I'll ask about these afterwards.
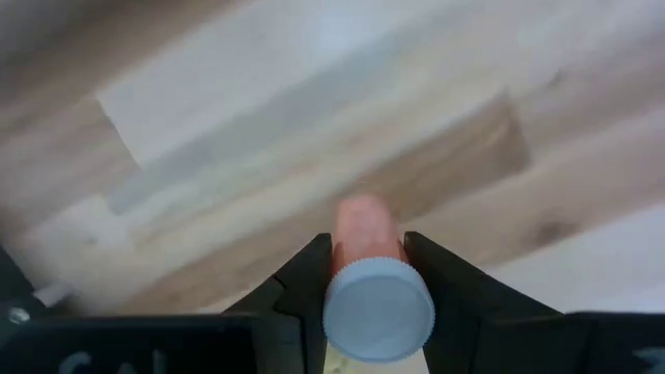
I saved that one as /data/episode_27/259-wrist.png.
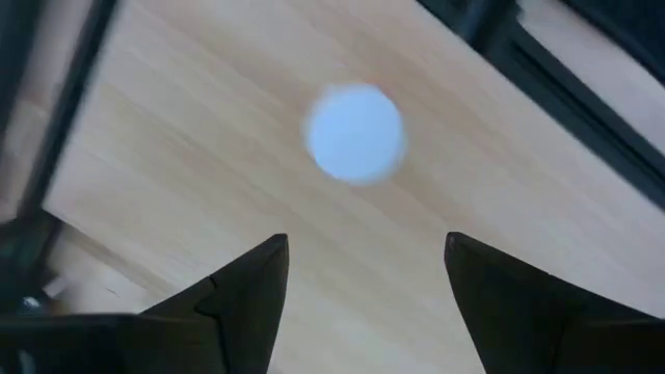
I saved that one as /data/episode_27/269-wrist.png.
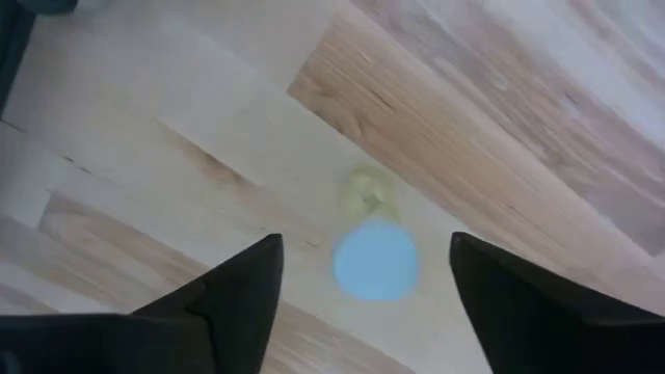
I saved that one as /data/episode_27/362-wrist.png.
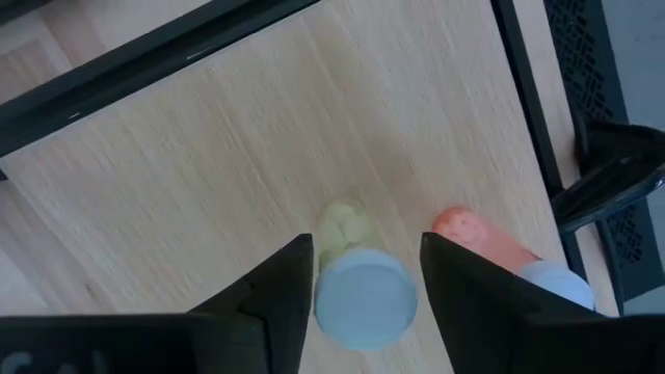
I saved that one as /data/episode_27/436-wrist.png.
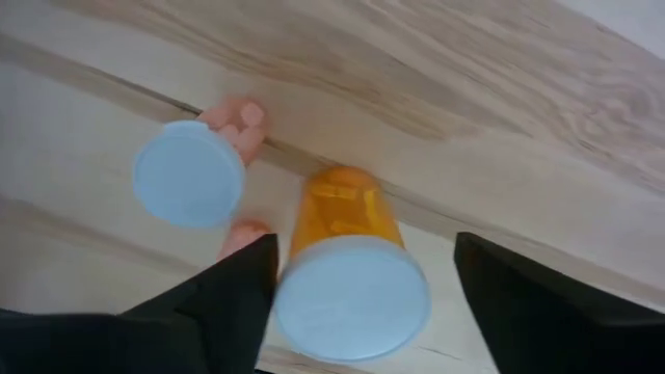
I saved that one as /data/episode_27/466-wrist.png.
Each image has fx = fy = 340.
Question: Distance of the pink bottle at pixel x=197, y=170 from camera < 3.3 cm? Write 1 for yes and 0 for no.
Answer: 0

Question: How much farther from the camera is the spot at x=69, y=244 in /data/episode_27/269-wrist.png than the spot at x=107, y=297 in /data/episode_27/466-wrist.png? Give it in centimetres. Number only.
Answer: 8

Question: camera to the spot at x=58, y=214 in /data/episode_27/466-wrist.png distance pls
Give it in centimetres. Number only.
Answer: 16

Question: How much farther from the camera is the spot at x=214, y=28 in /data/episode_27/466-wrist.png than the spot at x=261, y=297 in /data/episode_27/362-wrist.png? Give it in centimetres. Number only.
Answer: 4

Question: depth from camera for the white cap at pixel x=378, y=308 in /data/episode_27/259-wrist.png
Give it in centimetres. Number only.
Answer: 7

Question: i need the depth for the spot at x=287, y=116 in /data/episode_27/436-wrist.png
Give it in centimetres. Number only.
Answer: 13

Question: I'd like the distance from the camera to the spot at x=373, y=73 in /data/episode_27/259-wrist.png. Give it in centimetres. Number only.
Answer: 16

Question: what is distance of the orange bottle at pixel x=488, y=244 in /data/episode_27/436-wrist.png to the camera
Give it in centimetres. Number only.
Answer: 14

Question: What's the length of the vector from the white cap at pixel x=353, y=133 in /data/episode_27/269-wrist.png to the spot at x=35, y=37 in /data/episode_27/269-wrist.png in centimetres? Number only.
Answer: 22

